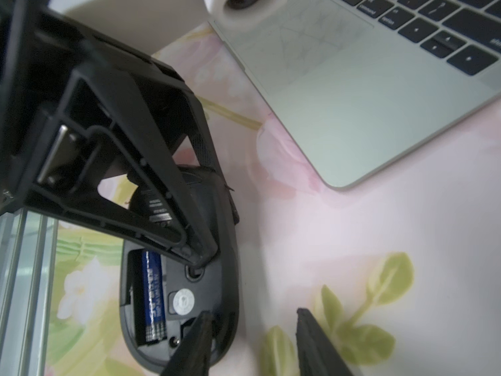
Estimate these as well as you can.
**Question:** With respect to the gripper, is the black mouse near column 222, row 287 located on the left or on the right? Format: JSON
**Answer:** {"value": "left"}

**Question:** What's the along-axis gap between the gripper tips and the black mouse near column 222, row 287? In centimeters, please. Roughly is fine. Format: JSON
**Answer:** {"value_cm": 1}

